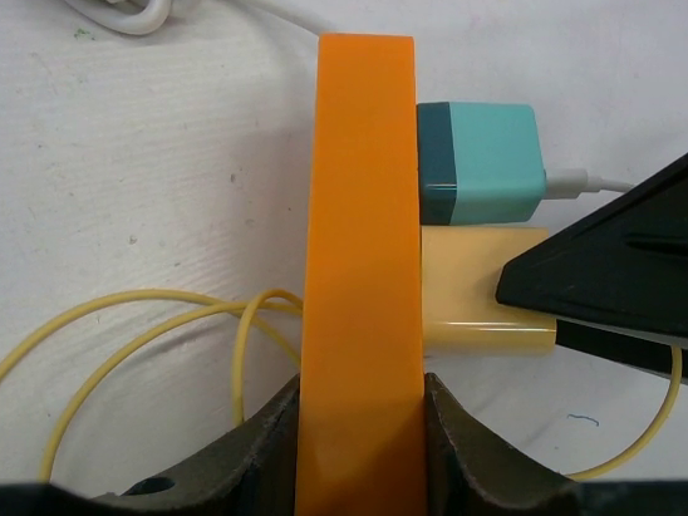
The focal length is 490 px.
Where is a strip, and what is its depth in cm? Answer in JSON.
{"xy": [360, 311], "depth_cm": 12.6}
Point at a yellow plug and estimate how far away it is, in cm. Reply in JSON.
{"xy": [470, 291], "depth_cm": 15.1}
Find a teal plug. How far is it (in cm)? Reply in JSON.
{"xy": [478, 161], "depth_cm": 17.0}
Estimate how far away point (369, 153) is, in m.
0.141
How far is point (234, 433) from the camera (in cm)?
9.8
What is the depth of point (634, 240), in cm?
12.7
